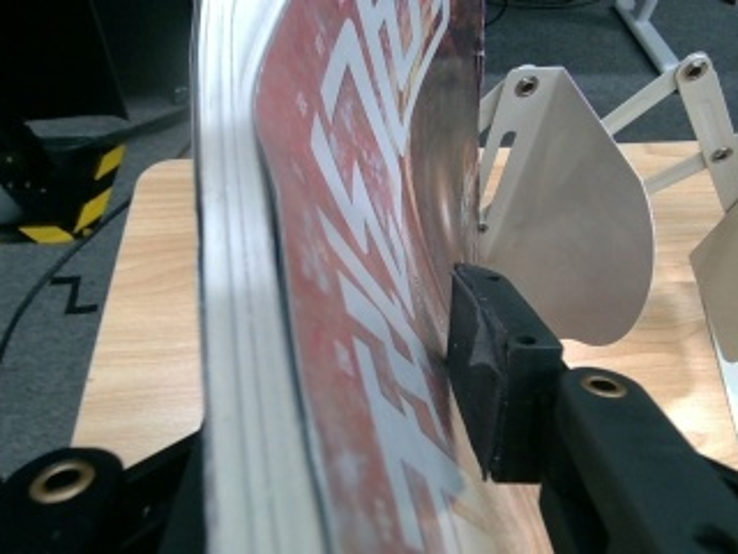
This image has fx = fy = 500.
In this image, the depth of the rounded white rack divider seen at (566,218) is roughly 0.218 m.
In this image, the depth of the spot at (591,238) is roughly 0.201 m.
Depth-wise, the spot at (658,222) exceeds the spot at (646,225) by 0.198 m.
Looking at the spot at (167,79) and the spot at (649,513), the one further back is the spot at (167,79).
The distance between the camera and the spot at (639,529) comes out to 0.051 m.
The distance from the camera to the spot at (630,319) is 0.182 m.
